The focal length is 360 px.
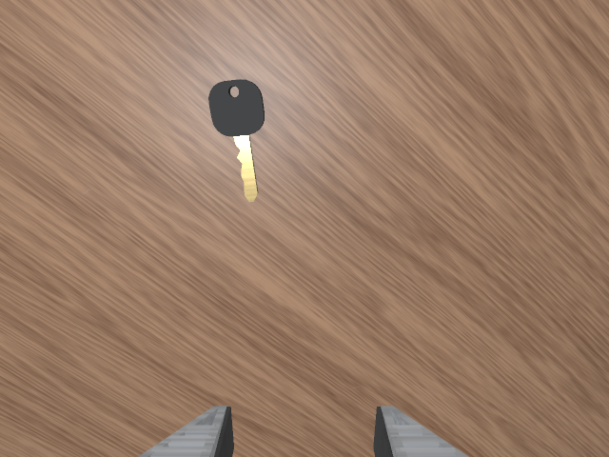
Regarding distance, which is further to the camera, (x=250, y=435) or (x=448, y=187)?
(x=250, y=435)

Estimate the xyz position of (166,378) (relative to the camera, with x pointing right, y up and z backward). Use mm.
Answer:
(-70, -76, -183)

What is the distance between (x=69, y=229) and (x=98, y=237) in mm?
12

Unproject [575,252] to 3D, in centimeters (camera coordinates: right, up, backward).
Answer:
(11.9, -1.1, -15.7)

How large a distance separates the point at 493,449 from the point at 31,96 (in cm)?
27.6

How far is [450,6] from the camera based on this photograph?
0.13 metres

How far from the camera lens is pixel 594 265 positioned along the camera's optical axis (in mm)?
159

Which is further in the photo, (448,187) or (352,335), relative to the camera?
(352,335)

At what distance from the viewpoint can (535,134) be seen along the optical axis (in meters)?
0.14

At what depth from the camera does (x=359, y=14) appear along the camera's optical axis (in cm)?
12.8

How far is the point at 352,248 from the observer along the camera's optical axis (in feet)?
0.52

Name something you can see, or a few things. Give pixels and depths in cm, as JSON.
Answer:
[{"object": "key", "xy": [239, 123], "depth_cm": 13.7}]

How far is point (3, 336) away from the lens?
175mm

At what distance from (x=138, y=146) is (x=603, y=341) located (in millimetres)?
229

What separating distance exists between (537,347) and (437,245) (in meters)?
0.08

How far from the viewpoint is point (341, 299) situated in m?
0.17

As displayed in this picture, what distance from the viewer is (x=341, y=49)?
0.13m

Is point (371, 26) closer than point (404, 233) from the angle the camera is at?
Yes
